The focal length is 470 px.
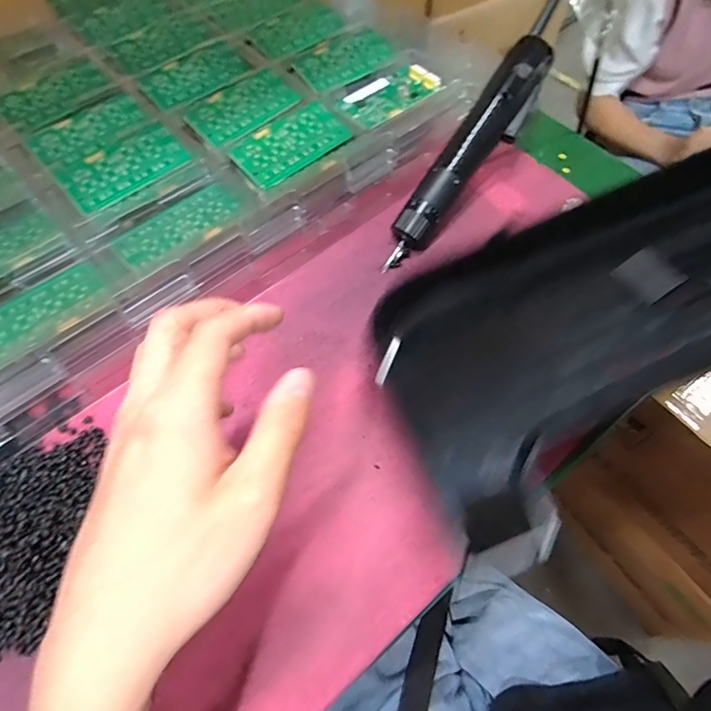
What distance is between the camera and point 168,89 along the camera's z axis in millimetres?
425

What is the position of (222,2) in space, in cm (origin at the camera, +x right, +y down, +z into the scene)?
(-14.2, -37.9, 50.4)

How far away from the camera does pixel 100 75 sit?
42.9 centimetres

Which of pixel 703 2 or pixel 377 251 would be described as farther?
pixel 703 2

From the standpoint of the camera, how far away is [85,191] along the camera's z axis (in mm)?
363

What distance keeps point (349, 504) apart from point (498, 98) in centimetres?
33.7

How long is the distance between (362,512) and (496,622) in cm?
23.0

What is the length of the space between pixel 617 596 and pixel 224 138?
107.7 centimetres

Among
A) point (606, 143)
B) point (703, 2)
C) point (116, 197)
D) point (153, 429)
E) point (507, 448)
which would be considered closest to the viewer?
point (153, 429)

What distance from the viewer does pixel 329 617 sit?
0.888ft

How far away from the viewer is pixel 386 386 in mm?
333

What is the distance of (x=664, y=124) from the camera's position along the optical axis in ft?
3.330

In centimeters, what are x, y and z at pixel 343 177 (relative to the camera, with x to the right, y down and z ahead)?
(-0.9, -14.5, 38.3)

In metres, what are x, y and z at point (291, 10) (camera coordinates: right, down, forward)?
(-0.066, -0.358, 0.487)

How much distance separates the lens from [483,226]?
0.415m

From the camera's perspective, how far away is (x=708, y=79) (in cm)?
100.5

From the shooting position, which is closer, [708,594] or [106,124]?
[106,124]

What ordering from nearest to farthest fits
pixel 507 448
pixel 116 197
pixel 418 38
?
pixel 507 448, pixel 116 197, pixel 418 38

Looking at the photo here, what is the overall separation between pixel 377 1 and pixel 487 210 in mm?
1022

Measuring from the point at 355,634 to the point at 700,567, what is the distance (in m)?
0.706

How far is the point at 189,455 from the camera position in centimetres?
16.4

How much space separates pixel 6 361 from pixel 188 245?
13.8 centimetres

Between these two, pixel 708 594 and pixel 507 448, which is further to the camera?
pixel 708 594
